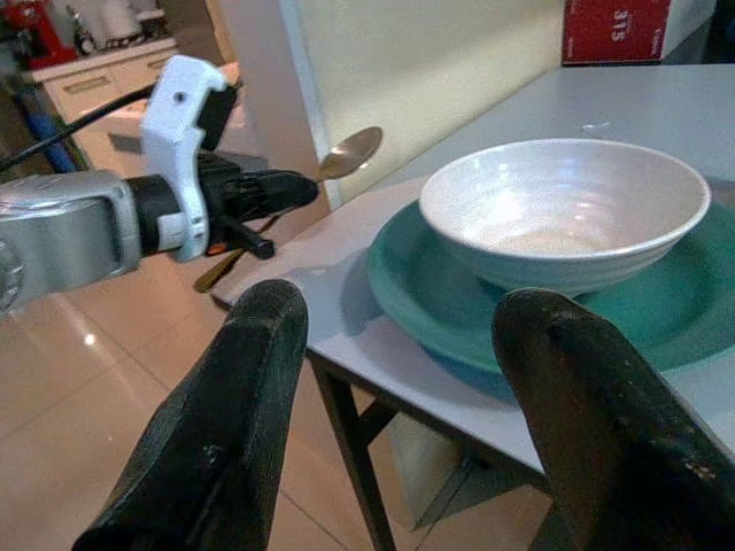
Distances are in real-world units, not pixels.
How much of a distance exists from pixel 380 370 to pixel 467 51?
47.4 cm

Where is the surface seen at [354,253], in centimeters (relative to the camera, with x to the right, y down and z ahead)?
(-1.2, -1.4, 38.9)

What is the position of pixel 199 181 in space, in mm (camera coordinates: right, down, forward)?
(-99, -52, 272)

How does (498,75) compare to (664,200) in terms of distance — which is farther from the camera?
(498,75)

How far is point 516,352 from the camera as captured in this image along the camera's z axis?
9.1cm

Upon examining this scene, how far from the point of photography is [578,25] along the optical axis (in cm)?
74.0

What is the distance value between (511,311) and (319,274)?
28.5 centimetres

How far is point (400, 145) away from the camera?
53.2 cm

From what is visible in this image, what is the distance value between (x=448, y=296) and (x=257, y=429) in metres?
0.25

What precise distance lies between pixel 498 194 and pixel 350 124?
8.12 inches

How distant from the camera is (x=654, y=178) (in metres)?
0.27

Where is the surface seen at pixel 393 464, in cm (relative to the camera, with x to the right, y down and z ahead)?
(4.1, 31.4, 75.2)

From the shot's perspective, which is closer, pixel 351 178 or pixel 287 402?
pixel 287 402

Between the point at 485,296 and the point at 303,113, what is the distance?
0.837 ft

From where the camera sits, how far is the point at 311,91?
42.9cm

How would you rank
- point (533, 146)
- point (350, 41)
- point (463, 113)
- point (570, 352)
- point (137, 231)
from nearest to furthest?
point (570, 352)
point (137, 231)
point (533, 146)
point (350, 41)
point (463, 113)

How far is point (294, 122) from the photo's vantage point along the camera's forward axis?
449 millimetres

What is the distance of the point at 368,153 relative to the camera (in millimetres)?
357

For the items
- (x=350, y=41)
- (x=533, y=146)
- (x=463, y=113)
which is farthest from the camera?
(x=463, y=113)

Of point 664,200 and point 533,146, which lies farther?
point 533,146

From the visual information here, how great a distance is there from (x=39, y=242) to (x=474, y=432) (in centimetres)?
22.8

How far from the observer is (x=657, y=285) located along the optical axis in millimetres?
264

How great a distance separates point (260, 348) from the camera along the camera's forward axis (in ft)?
0.23
